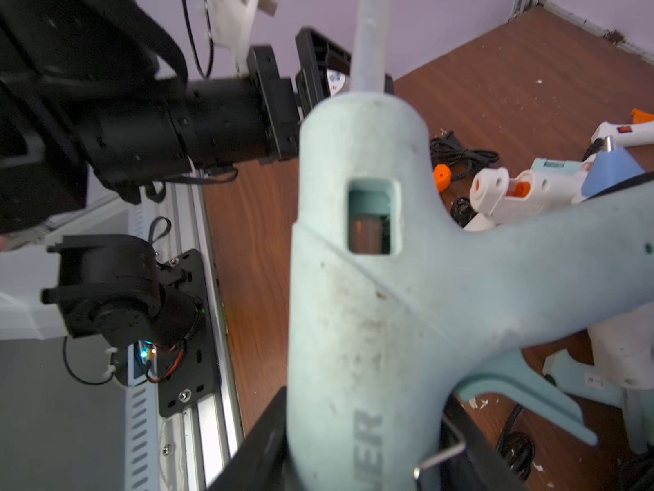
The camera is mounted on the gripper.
Q1. Which is farther out, the spot at 257,401 or the spot at 88,271?
A1. the spot at 257,401

Q2. Which is farther out, the spot at 554,377 or the spot at 268,271?
A2. the spot at 268,271

Q3. Which is farther out, the spot at 244,220 or the spot at 59,314?
A3. the spot at 244,220

Q4. Give the 3D distance separating the spot at 88,271 and the spot at 641,36.
A4. 771 millimetres

Q5. What's the camera's distance to the spot at 641,36?
A5. 378 millimetres

Q6. how far between the spot at 244,220 and the spot at 59,314
A6. 241 millimetres

